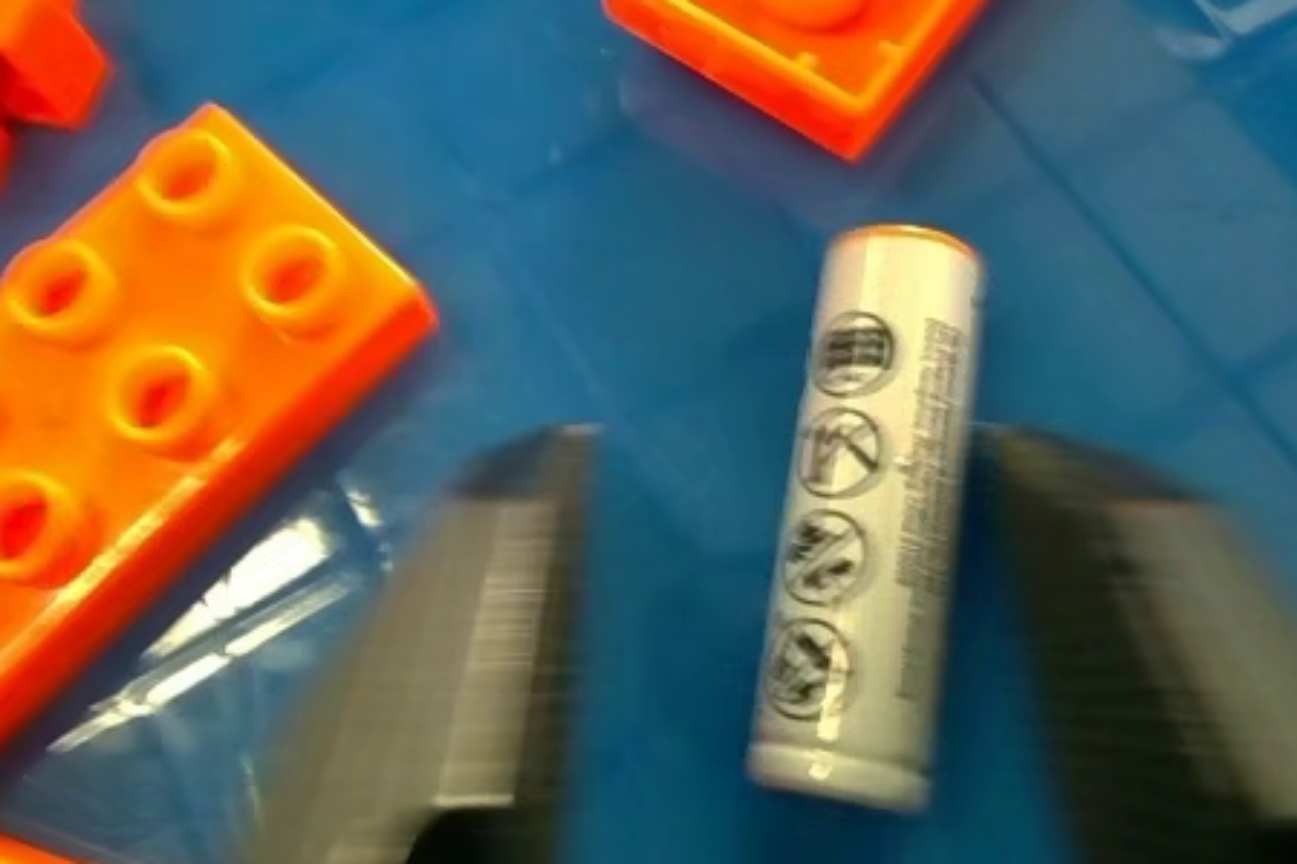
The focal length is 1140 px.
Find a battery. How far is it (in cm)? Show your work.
Pixel: (868, 515)
Opposite edges: (835, 800), (901, 225)
Size in the image = sqrt((901 - 835)**2 + (800 - 225)**2) = 579 px
True size ~ 5.0 cm
Depth = focal length * true size / size in the image = 1140 * 5.0 / 579 = 9.8 cm
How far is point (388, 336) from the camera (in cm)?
10.9
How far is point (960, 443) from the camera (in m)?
0.100
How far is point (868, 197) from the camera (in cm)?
11.7
